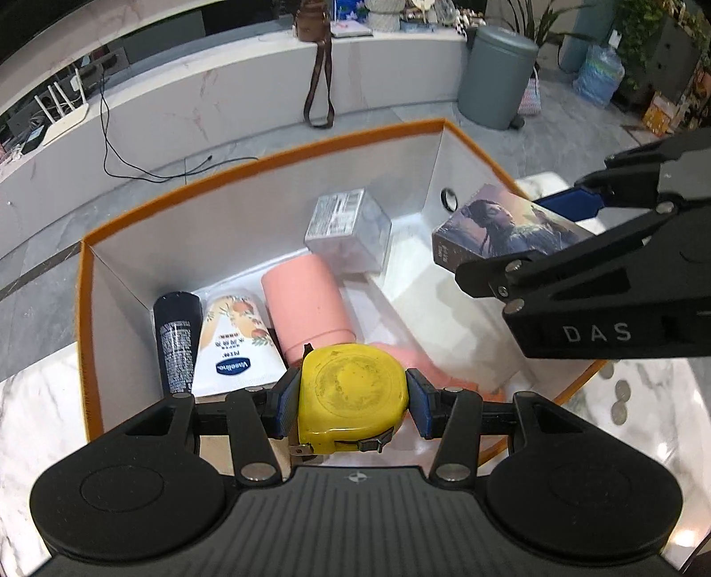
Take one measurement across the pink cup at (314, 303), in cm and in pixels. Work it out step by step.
Real size ≈ 4.8 cm
Edges: (271, 319), (340, 294)
Size in the image = √((340 − 271)² + (319 − 294)²) = 73 px
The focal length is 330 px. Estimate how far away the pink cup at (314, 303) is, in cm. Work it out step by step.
Depth = focal length × real size ÷ size in the image = 330 × 4.8 ÷ 73 = 21.7 cm
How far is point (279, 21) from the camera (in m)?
0.933
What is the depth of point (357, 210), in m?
0.223
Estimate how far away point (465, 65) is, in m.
1.032
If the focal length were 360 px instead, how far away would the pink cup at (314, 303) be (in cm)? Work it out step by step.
Depth = focal length × real size ÷ size in the image = 360 × 4.8 ÷ 73 = 23.7 cm
